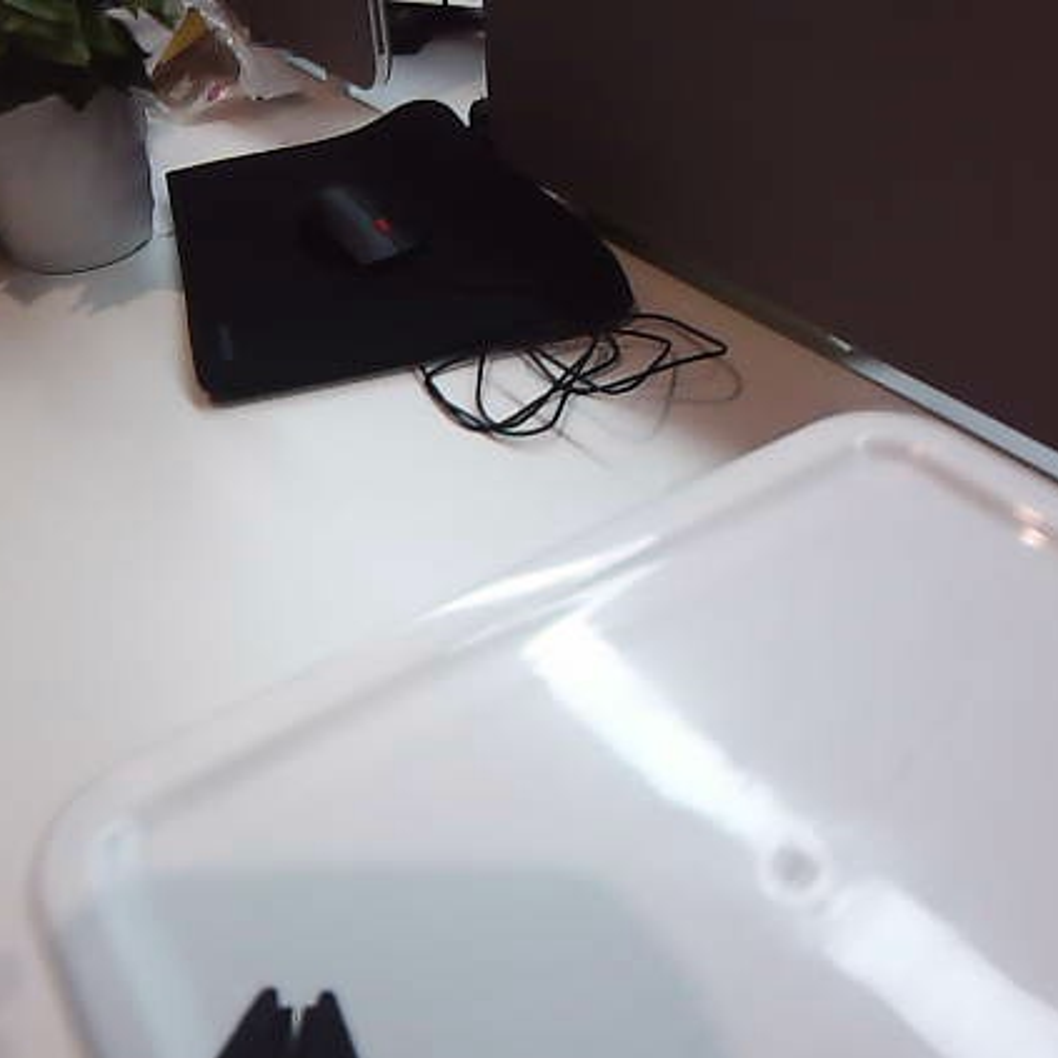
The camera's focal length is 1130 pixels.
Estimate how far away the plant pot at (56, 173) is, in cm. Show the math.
True span ≈ 13.0 cm
Opposite edges: (38, 102), (53, 271)
Span in the image = √((53 − 38)² + (271 − 102)²) = 170 px
Distance = focal length × true span / span in the image = 1130 × 13.0 / 170 = 86.4 cm
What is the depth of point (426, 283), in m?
0.749
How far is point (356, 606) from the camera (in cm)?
55.5
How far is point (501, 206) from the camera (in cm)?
82.6
